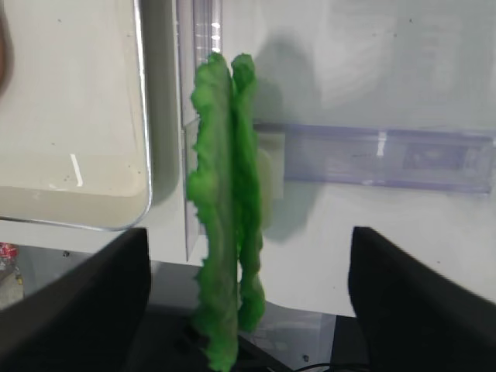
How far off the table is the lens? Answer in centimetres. 20.9
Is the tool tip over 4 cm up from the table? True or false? True.
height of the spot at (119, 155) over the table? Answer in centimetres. 0.0
